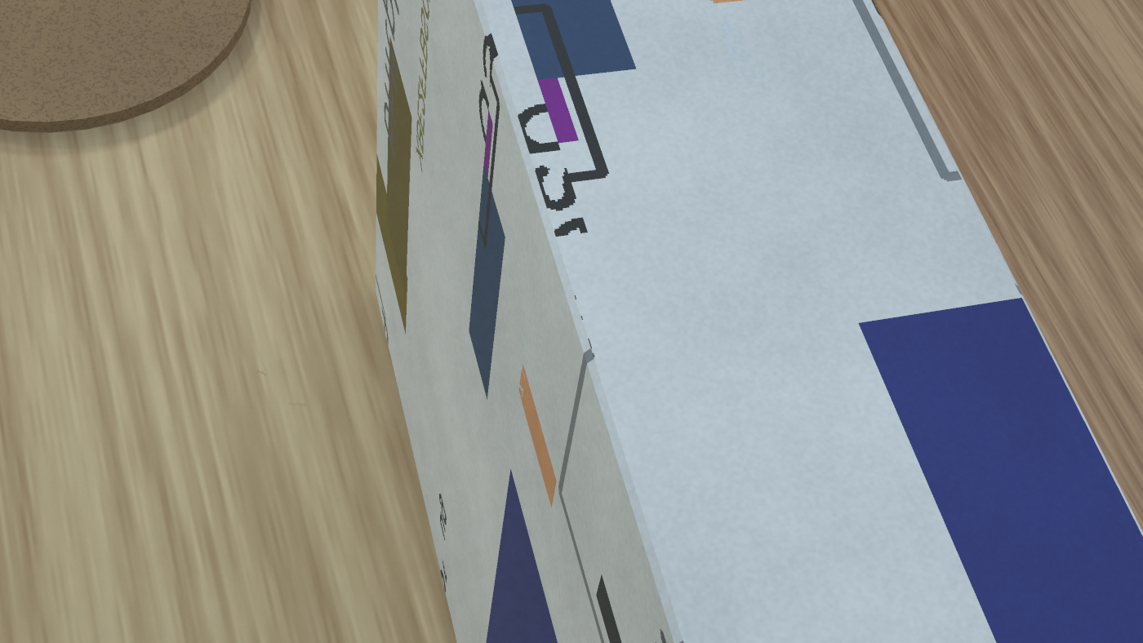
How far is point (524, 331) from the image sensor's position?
22.6 centimetres

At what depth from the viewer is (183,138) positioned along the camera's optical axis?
1.369 feet

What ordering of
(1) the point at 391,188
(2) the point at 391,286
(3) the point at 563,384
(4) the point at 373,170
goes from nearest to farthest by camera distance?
(3) the point at 563,384 < (1) the point at 391,188 < (2) the point at 391,286 < (4) the point at 373,170

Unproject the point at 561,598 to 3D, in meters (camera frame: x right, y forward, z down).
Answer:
(-0.001, 0.228, 0.039)

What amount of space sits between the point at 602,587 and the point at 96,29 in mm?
285

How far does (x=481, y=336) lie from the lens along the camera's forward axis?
0.854ft

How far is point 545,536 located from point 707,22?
0.076 m

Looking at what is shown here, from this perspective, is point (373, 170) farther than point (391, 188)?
Yes

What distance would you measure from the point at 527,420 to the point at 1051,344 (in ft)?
3.786

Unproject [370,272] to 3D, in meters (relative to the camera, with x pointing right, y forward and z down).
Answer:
(-0.049, 0.398, -0.012)

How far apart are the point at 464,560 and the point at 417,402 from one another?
0.153 ft

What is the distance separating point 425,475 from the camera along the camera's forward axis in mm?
353

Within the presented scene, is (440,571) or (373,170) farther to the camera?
(373,170)

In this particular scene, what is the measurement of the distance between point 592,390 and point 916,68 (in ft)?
4.449

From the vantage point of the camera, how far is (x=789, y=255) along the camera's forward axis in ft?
0.672

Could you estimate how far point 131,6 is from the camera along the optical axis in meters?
0.437

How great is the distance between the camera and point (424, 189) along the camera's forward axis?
296mm

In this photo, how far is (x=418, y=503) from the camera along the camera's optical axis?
36.2 cm

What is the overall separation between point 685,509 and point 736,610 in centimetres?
1.3

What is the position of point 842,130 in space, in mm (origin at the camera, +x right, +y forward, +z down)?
(36, 219, -26)

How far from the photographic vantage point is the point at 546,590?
23.8cm

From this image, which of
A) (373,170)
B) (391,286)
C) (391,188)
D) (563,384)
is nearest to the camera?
(563,384)

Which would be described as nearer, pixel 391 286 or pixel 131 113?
pixel 391 286
